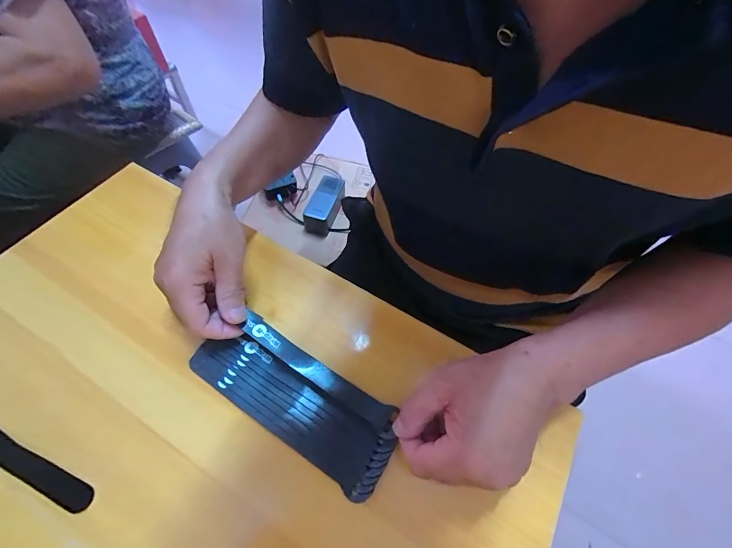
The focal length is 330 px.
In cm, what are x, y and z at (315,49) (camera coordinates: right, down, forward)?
(-4.3, -18.9, 28.0)

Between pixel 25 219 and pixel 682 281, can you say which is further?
pixel 25 219

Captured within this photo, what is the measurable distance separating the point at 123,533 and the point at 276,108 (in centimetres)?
40.7

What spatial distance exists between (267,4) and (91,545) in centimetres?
46.3

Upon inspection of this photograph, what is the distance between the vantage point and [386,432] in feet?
0.939

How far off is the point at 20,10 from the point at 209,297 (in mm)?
426

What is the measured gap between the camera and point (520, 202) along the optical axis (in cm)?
37.7

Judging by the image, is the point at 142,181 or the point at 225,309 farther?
the point at 142,181

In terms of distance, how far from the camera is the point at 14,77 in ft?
1.277

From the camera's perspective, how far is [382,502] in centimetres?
29.1

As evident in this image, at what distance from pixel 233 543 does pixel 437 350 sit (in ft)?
0.766

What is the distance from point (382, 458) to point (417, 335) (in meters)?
0.117

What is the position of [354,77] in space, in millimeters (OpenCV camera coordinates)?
(-9, -157, 266)

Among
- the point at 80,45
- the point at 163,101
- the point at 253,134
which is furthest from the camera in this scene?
the point at 163,101

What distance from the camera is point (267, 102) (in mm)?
366

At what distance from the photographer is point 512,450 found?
231 mm

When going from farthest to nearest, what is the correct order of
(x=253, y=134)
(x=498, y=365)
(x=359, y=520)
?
(x=253, y=134), (x=359, y=520), (x=498, y=365)

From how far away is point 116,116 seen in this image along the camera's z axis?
0.596 meters

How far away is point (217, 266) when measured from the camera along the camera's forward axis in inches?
11.27

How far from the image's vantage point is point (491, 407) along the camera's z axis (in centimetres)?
23.1

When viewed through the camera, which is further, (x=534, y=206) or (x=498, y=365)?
(x=534, y=206)

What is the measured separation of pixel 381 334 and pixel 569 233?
0.221 meters

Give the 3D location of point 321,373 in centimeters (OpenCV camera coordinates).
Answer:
(-4.2, 9.4, 31.2)
